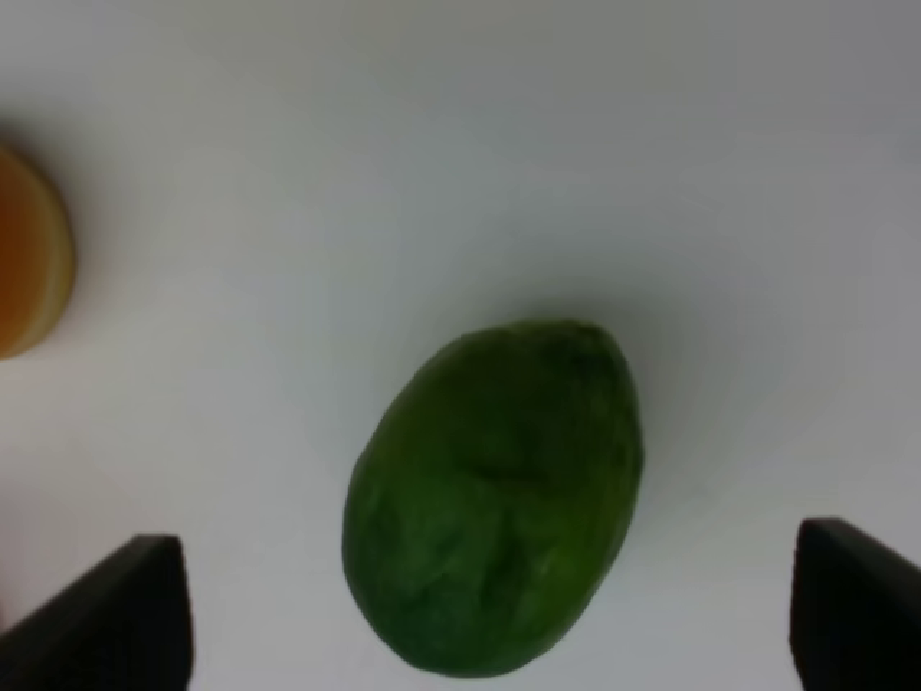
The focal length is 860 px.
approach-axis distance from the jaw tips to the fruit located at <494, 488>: 1.6 inches.
